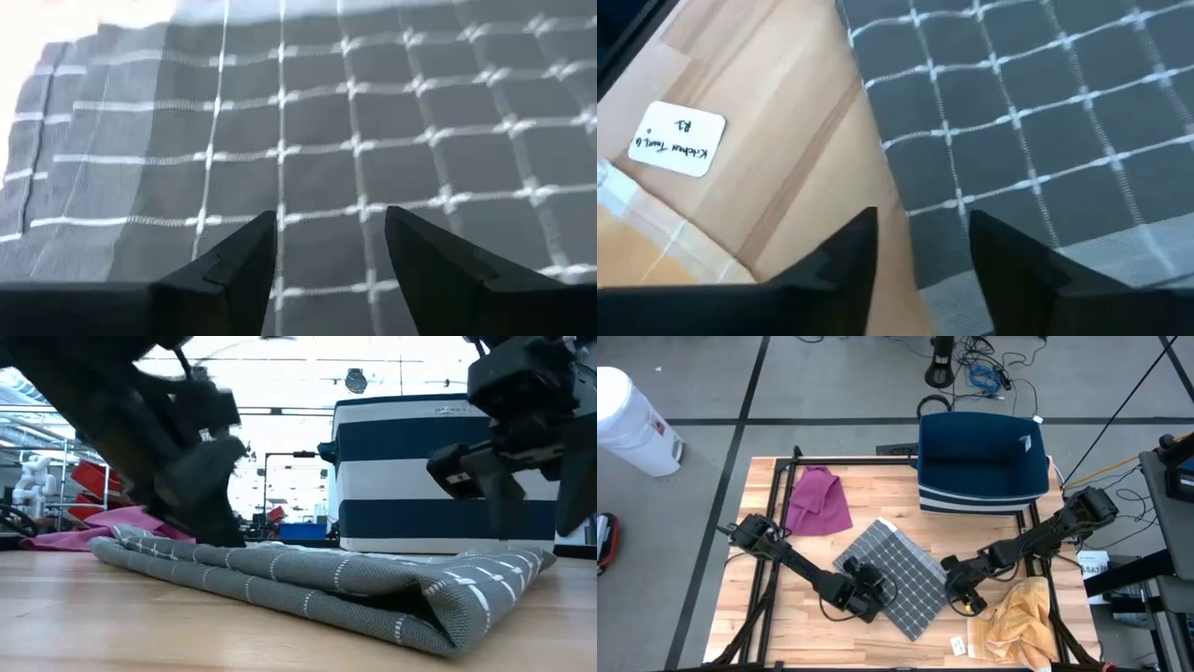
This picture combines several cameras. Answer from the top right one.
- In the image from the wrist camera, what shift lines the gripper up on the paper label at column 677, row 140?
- Shift 12.9 centimeters to the left and 1.4 centimeters up.
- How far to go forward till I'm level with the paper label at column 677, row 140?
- Around 5.9 centimeters forward.
